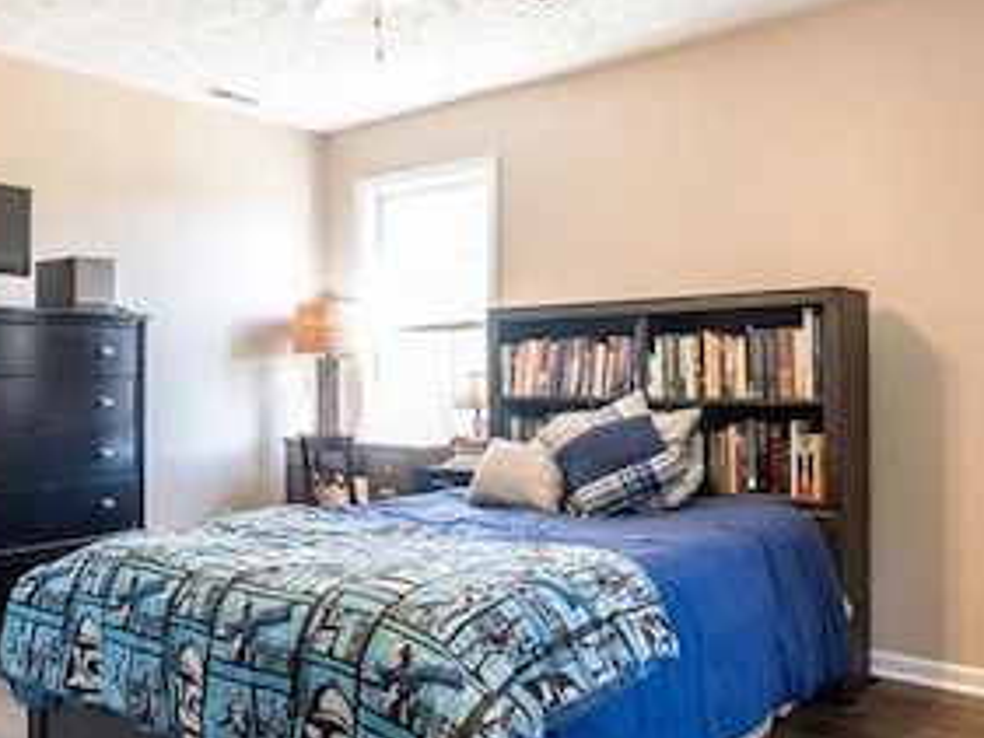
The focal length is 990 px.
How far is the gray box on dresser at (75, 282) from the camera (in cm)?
415.6
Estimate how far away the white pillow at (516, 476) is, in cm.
340.8
